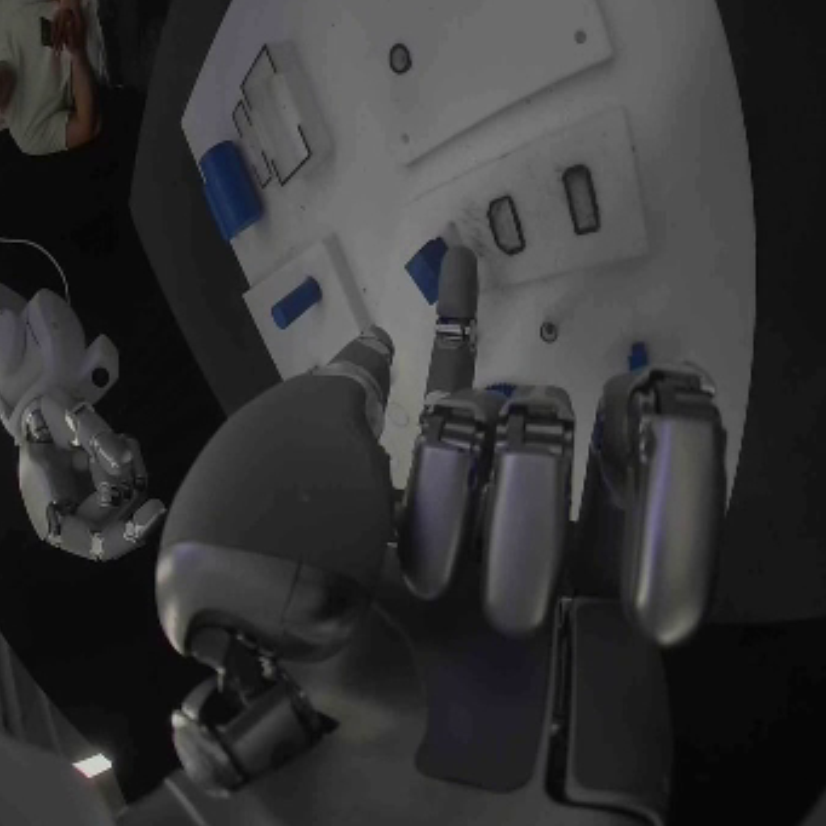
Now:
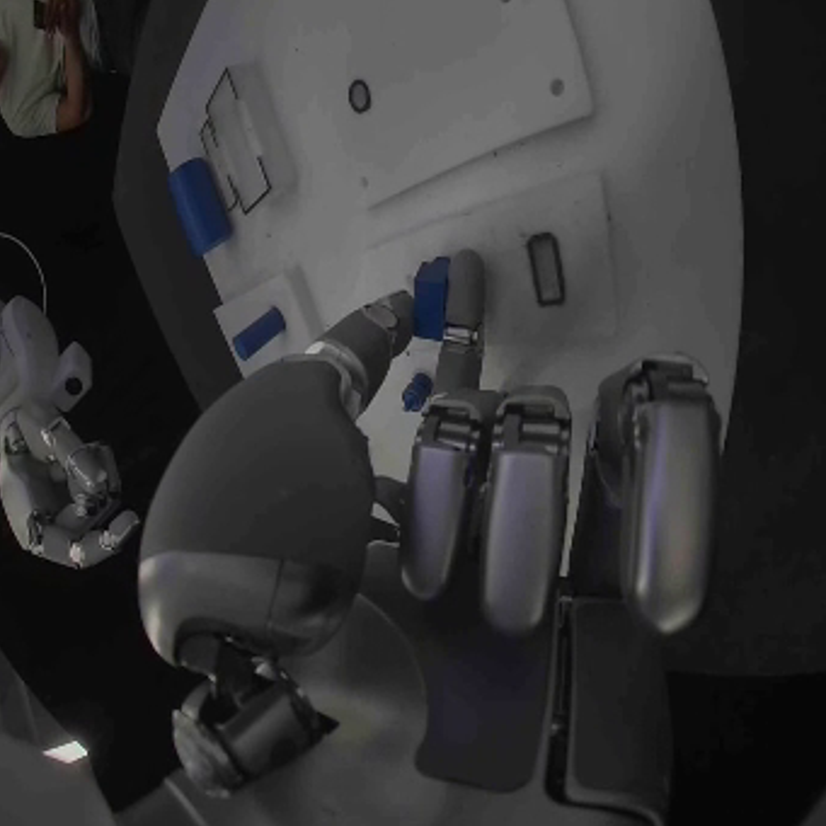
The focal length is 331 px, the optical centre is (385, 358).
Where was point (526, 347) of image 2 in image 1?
[564, 282]
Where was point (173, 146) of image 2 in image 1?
[198, 135]
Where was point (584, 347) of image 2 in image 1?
[618, 274]
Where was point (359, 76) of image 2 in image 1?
[399, 40]
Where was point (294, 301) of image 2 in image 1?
[331, 268]
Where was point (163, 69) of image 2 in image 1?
[187, 62]
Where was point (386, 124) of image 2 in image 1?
[426, 82]
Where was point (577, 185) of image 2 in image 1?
[603, 120]
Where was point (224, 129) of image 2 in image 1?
[259, 106]
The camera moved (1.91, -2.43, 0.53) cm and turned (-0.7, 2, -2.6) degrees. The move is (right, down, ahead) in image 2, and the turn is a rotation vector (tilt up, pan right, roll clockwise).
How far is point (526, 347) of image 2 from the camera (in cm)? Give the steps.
Same point in image 1: (564, 282)
Lens distortion: too large to triangulate
Depth by eye ≈ 14.7 cm
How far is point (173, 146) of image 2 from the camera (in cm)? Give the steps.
Same point in image 1: (198, 135)
Lens distortion: too large to triangulate
Depth by eye ≈ 25.5 cm
